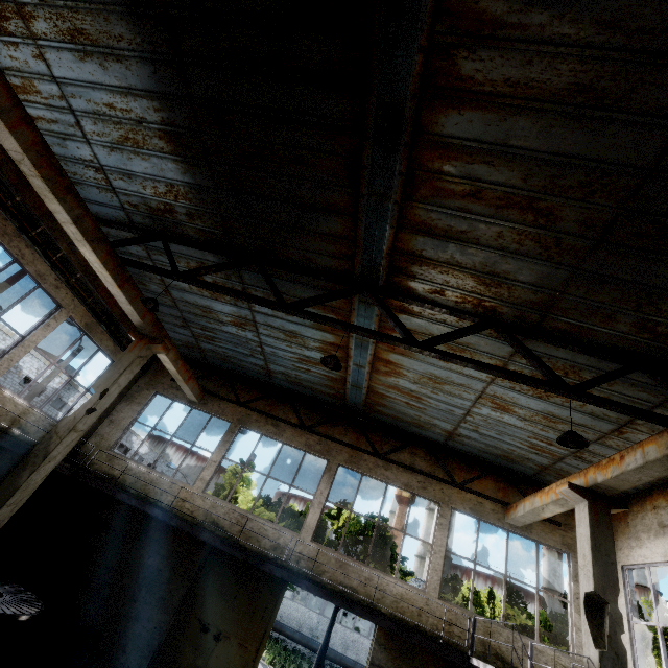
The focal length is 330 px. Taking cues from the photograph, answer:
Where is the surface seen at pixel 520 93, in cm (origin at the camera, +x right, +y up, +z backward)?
(242, 313, -434)

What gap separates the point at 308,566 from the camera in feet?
33.9

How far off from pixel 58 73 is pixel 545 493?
14.8 meters

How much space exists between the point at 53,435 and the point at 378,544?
874 inches

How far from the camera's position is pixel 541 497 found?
9.34m

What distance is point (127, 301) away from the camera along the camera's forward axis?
29.0 ft

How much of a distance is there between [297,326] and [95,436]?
939 cm

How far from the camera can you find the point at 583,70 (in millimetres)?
3969

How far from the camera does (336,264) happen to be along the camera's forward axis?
7777mm

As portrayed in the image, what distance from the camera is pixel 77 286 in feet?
34.5

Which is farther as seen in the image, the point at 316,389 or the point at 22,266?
the point at 316,389

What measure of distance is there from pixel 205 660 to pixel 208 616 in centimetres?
94

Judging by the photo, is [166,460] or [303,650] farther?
[166,460]

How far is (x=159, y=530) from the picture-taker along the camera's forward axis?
10883 millimetres

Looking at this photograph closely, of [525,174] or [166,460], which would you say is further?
[166,460]

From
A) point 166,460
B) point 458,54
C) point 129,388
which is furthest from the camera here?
point 166,460

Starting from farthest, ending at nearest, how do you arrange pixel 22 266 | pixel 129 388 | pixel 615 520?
pixel 129 388 → pixel 615 520 → pixel 22 266

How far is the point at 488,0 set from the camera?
3844 millimetres

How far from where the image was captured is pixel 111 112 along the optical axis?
6.71 m

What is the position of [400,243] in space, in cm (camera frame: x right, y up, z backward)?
(134, 182, -674)

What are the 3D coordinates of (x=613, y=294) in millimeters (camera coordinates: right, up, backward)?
(4892, 686, -5852)

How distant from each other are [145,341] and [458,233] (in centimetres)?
907

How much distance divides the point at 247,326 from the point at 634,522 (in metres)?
13.1
